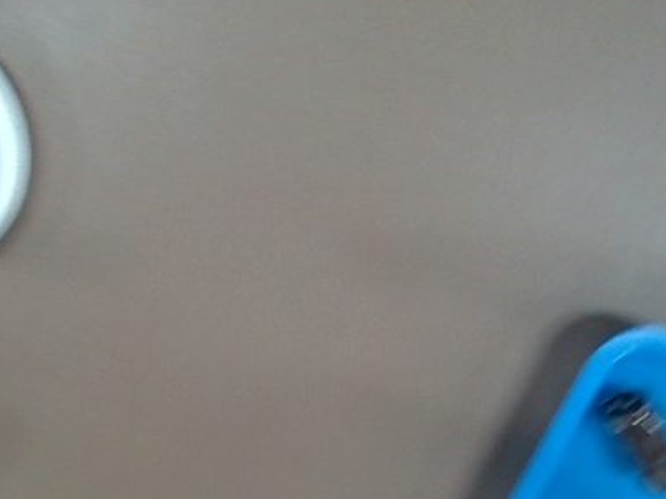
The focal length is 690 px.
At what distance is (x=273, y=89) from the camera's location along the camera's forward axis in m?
0.420

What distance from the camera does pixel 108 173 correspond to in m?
0.422

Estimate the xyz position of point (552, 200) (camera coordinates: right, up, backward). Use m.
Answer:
(0.131, 0.029, -0.437)

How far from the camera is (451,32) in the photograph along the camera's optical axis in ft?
1.377

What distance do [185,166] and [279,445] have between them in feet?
0.641

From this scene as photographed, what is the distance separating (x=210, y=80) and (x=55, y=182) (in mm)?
117

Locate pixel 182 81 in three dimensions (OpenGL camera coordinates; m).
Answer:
(-0.092, 0.101, -0.416)

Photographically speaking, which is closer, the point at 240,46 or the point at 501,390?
the point at 240,46

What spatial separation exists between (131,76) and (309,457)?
0.272 m

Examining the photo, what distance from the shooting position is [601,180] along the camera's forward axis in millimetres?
437

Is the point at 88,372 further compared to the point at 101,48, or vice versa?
the point at 88,372

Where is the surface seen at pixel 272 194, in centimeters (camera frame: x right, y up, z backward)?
(-3.9, 3.3, -42.9)

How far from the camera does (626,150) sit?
43.5 cm

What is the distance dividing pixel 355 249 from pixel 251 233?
66 millimetres

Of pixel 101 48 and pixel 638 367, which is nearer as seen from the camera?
pixel 101 48

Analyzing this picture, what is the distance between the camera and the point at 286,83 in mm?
419

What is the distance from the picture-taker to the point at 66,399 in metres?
0.444

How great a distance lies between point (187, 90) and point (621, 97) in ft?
0.837

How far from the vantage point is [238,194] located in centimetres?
42.8

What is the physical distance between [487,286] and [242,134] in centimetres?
18.0

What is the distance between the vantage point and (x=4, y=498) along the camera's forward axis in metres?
0.454
